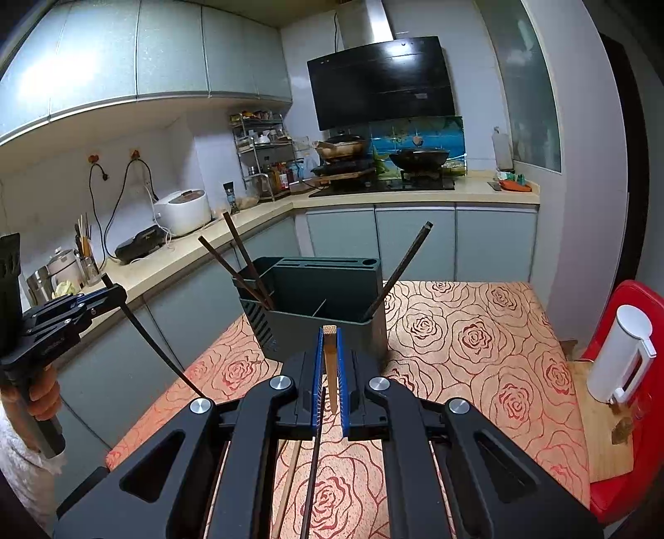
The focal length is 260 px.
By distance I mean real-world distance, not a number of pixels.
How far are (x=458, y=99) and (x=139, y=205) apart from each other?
1929 mm

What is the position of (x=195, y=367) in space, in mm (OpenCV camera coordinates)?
(-262, 186, 422)

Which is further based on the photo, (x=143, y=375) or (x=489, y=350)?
(x=143, y=375)

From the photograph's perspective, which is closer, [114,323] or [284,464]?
[284,464]

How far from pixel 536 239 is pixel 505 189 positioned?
26.0 centimetres

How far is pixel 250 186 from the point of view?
1.49 m

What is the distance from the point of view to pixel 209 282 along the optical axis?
871 millimetres

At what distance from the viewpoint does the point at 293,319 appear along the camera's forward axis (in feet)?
1.11

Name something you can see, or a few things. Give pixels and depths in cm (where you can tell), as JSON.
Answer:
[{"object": "red chair", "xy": [635, 299]}, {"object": "pale stick", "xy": [289, 481], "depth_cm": 21.6}, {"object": "white dispenser", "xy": [623, 357]}, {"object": "pale bamboo chopstick", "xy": [331, 369]}, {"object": "dark grey utensil holder", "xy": [299, 328], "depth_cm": 34.5}, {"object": "dark stick", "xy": [311, 477], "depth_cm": 21.8}]

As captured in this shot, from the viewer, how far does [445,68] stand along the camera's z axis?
3.168ft

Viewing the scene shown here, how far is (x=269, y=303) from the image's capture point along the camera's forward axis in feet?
1.15

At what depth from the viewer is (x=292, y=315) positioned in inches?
13.31

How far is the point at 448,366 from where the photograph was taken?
334 millimetres

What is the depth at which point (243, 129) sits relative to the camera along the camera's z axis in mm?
1283

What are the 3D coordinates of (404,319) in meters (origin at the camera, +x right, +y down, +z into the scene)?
(0.139, 0.088, 0.460)

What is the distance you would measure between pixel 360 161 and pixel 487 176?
2.576 ft

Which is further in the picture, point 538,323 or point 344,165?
point 344,165

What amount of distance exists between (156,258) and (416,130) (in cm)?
153.7
